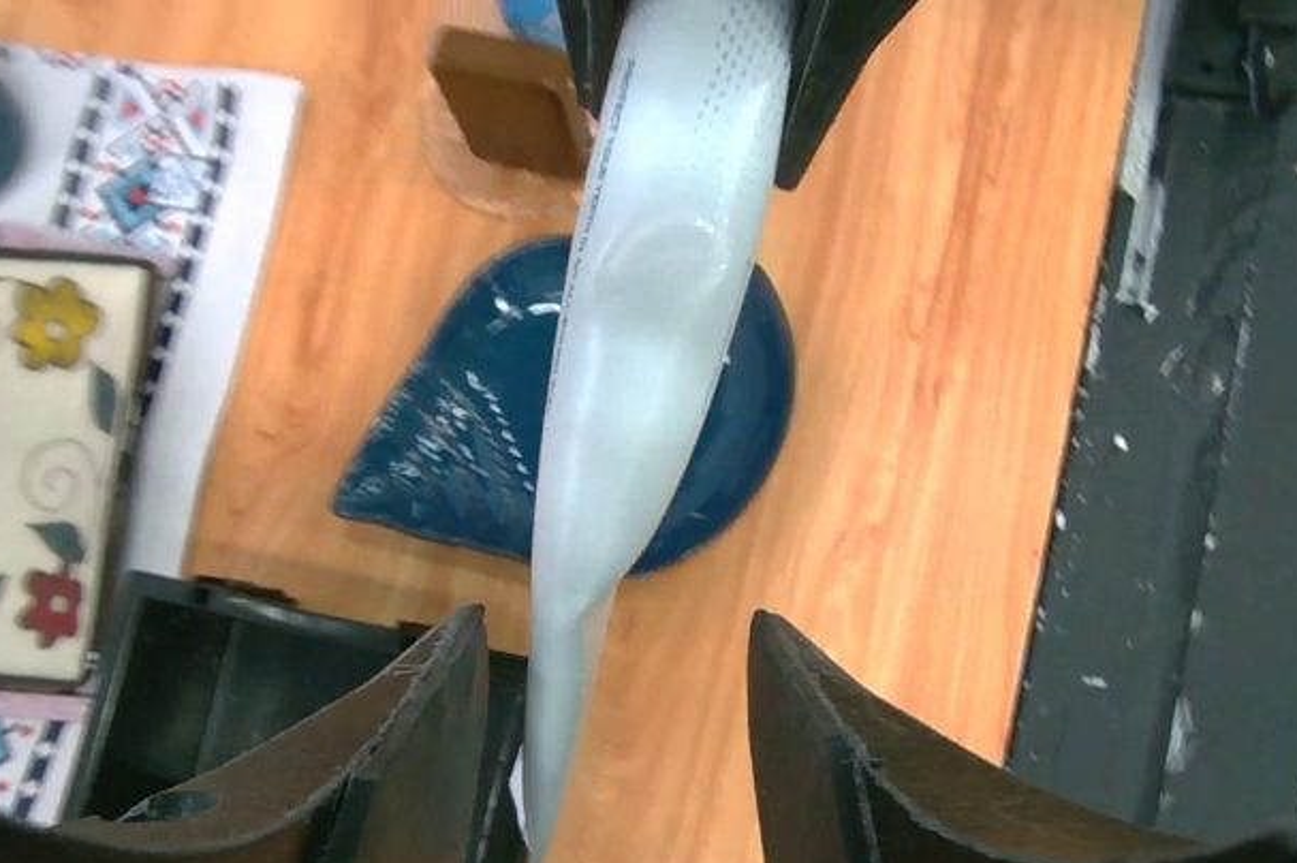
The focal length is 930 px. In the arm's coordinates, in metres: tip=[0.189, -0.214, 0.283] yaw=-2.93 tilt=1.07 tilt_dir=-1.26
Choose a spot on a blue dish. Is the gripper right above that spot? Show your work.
Blue dish: pixel (441, 468)
Where the gripper would land: (616, 629)
Offset right in the picture ≈ -0.121 m
Offset up in the picture ≈ 0.084 m
Picture right, in the arm's axes = (cos(yaw), sin(yaw)) = (cos(-2.93), sin(-2.93)) = (-0.978, -0.210)
Picture up, in the arm's axes = (-sin(yaw), cos(yaw)) = (0.210, -0.978)
Move = offset right · picture right + offset up · picture up = -0.121 · (-0.978, -0.210) + 0.084 · (0.210, -0.978) = (0.136, -0.057) m
Target = tip + move = (0.189, -0.214) + (0.136, -0.057) = (0.325, -0.271) m
Distance to move = √(0.136² + (-0.057)²) = 0.147 m
Lined up (within 0.02 m)? 0.147 ≥ 0.02, so no
